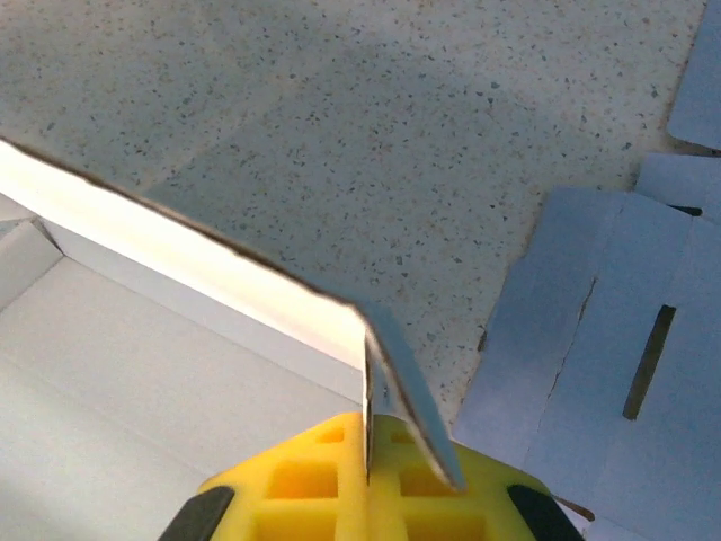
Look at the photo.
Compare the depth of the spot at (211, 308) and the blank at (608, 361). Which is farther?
the spot at (211, 308)
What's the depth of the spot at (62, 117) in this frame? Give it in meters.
0.260 m
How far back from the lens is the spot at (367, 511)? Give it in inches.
2.3 in
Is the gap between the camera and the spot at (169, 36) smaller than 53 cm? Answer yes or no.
yes
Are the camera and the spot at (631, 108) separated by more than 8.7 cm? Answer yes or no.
yes
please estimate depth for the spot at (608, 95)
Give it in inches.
8.7 in
